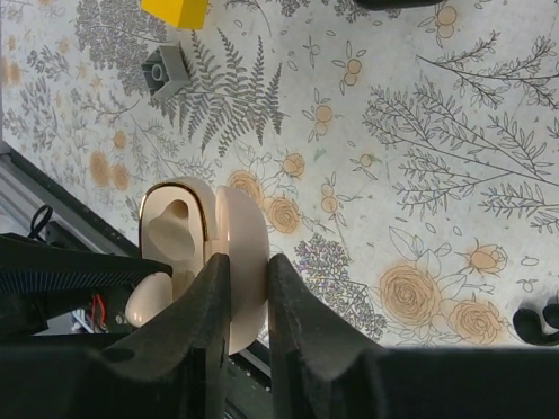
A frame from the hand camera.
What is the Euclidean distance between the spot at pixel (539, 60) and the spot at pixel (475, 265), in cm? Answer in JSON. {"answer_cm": 11.2}
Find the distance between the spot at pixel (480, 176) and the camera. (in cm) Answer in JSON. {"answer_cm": 26.9}
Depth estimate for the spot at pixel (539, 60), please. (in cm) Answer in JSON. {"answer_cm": 24.1}
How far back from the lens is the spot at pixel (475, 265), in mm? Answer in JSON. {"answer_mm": 280}
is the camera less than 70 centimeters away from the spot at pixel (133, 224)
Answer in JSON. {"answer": true}
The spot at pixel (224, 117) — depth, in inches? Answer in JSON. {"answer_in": 15.1}
